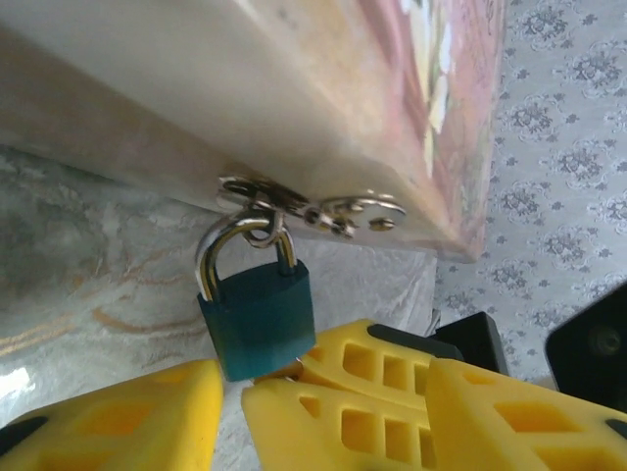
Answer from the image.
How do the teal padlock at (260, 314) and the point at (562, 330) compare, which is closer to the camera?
the teal padlock at (260, 314)

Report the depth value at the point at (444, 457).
8.2 centimeters

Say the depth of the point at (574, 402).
6.8 centimeters

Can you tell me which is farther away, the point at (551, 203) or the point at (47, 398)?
the point at (551, 203)

